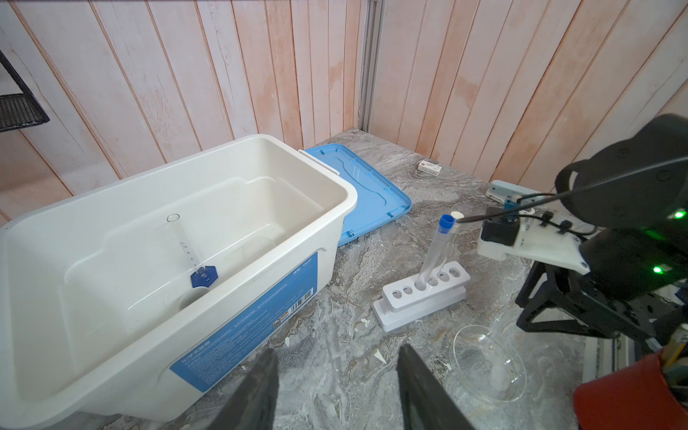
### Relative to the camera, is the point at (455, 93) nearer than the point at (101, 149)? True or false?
false

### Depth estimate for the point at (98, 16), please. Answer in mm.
333

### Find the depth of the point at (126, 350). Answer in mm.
169

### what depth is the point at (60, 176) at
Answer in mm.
367

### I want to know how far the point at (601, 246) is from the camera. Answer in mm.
223

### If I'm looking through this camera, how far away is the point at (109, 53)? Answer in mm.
354

